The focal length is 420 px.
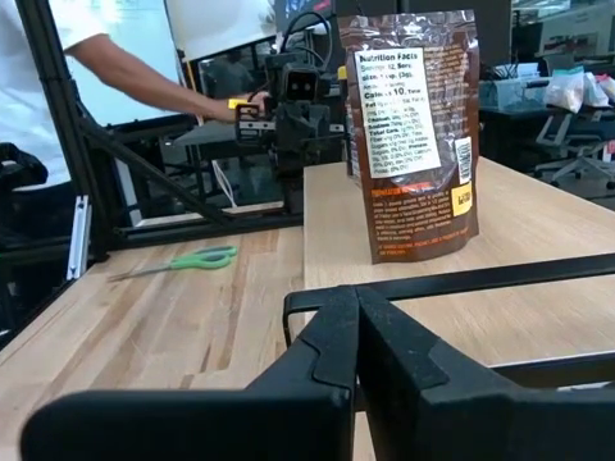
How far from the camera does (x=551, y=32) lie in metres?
3.418

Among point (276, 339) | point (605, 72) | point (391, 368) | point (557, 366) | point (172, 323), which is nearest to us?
point (391, 368)

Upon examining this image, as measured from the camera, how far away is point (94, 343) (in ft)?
1.529

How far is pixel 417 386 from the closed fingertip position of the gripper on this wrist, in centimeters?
5.0

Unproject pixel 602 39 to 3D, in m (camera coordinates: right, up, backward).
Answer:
(2.449, 1.590, -3.366)

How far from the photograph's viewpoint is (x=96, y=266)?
0.693 metres

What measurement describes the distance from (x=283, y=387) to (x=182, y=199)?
717 millimetres

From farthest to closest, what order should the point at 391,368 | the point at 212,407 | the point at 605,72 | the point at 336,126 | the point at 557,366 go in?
the point at 605,72 > the point at 336,126 > the point at 557,366 > the point at 391,368 > the point at 212,407

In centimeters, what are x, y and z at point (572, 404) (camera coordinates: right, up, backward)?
(2.2, -1.4, -3.4)

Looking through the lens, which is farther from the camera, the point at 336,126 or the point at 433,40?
the point at 336,126

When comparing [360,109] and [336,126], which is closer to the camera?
[360,109]

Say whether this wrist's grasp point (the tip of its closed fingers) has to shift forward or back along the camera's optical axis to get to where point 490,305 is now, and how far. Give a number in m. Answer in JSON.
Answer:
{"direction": "forward", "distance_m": 0.068}

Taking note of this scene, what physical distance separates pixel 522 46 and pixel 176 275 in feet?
12.636

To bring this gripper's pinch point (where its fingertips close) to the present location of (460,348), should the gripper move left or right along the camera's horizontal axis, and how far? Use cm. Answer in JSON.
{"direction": "right", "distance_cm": 4.5}

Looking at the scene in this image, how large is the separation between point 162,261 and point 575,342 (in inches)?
24.74

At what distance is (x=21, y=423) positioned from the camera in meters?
0.357

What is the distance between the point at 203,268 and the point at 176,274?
0.040 metres

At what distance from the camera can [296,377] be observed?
61 millimetres

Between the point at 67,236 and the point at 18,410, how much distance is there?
510mm

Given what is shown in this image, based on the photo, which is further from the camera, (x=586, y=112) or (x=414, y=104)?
(x=586, y=112)

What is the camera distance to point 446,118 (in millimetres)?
226

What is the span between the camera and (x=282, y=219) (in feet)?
2.521

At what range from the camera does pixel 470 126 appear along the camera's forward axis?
0.233 m

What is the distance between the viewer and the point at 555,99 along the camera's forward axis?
2101mm

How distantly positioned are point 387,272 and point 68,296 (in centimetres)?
54.1

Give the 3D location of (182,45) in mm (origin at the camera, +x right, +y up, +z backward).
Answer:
(-908, 1347, -3029)

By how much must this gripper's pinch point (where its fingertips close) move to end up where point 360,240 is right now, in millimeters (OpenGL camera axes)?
(22, 13, -164)
